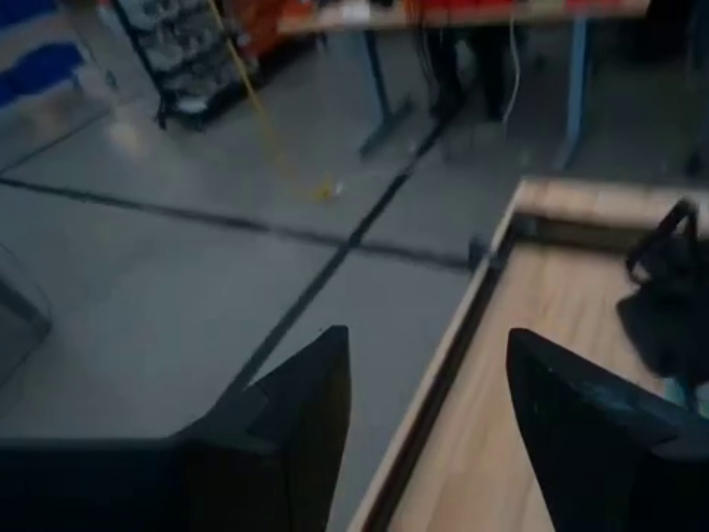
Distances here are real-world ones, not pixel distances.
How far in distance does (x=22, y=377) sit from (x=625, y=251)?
2.538 meters

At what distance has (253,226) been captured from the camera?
9.110 feet

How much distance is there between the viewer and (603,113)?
274.1 centimetres

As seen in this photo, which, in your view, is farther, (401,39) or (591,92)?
(401,39)

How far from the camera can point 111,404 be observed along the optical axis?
2.020 meters

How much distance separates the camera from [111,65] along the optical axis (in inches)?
215.76

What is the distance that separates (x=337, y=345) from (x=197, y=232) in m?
2.949

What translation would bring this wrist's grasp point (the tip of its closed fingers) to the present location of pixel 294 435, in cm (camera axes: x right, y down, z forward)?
(-2.7, 0.2, -4.6)

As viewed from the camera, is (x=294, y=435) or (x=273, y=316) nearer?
(x=294, y=435)

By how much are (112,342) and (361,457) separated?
55.61 inches

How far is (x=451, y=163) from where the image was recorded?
275.4cm

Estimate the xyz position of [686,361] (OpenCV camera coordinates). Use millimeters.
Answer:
(200, 58, 271)

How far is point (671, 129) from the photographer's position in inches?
96.09

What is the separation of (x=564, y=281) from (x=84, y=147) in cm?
468.7

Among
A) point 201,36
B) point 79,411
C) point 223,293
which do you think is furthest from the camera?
point 201,36

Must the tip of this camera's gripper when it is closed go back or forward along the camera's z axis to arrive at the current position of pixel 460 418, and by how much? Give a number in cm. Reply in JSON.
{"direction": "forward", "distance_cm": 48.3}

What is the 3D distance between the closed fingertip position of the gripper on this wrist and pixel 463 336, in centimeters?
59.2

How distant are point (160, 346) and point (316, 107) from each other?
7.950 feet

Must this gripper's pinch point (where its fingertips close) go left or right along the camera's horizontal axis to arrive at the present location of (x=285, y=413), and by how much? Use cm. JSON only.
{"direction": "left", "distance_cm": 2.9}

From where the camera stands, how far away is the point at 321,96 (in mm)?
4045

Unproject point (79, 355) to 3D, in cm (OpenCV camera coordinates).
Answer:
(-126.6, 41.4, 230.9)

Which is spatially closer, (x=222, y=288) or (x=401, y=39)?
(x=222, y=288)

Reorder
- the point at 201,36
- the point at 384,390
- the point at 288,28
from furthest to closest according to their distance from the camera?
1. the point at 201,36
2. the point at 288,28
3. the point at 384,390

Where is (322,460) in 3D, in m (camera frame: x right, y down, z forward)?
(-0.005, 0.032, 0.078)

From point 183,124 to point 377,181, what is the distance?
230.6 cm

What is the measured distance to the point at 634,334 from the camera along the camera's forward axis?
11.49 inches

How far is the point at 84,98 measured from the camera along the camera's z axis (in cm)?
536.0
